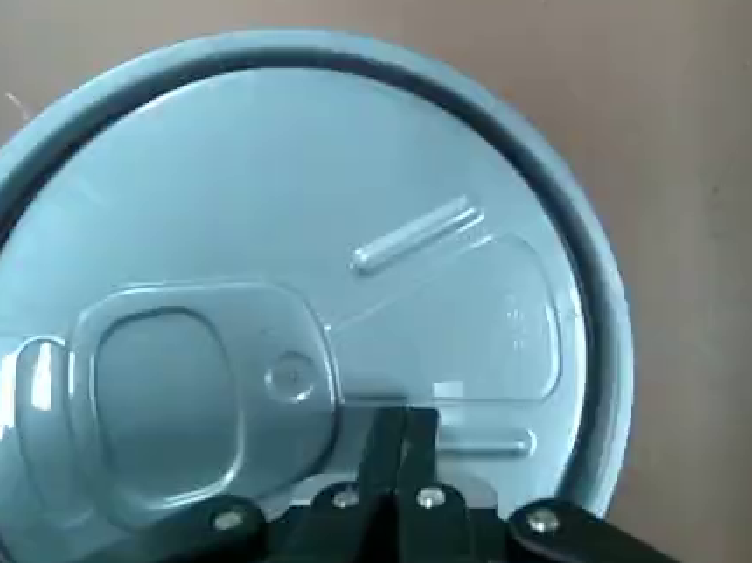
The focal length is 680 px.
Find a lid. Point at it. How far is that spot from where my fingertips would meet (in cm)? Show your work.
Where the fingertips would meet: at (409, 444), depth ~ 15.6 cm
Lid: at (280, 249), depth ~ 16.0 cm
Forward = object depth - fingertip depth = 16.0 - 15.6 = 0.4 cm
Right of the fingertips ~ -3.1 cm
Down from the fingertips ~ -4.5 cm
Distance = sqrt(forward**2 + right**2 + down**2) = sqrt(0.4**2 + (-3.1)**2 + (-4.5)**2) = 5.5 cm
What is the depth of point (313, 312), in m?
0.16
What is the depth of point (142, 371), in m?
0.15
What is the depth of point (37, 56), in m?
0.35
